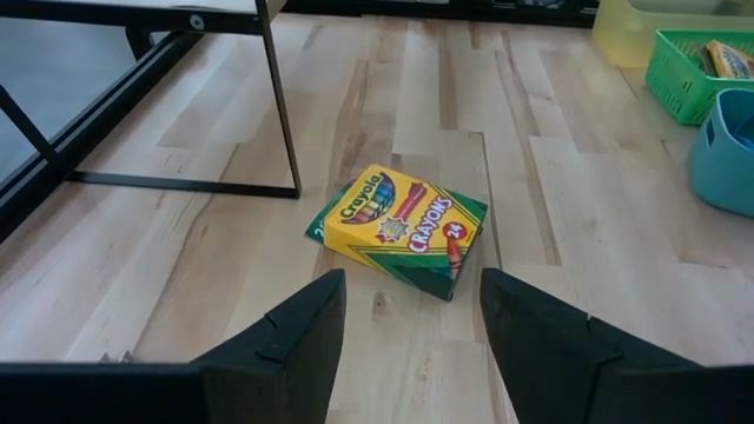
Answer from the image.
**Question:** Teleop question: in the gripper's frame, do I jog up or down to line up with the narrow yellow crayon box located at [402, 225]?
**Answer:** Down

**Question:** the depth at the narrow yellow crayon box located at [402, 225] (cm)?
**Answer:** About 26.0 centimeters

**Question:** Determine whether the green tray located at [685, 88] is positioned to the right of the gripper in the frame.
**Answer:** Yes

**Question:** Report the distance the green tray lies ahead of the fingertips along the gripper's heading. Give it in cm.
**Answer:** About 30.2 centimeters

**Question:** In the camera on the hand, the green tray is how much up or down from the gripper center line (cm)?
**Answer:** Up: 4.6 centimeters

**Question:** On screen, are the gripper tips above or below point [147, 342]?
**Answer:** Above

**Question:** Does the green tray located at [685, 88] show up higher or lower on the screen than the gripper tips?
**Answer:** Higher

